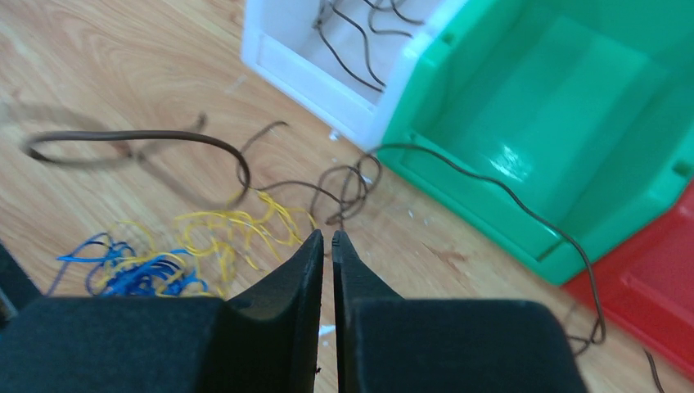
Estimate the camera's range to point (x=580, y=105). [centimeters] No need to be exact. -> 23 centimeters.
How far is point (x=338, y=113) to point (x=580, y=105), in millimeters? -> 160 millimeters.
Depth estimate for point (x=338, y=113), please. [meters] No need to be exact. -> 0.22 meters.
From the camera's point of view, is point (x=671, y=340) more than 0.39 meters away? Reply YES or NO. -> NO.
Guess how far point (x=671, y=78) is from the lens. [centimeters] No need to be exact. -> 22 centimeters.
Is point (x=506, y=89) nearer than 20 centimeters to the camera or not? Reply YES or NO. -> NO.
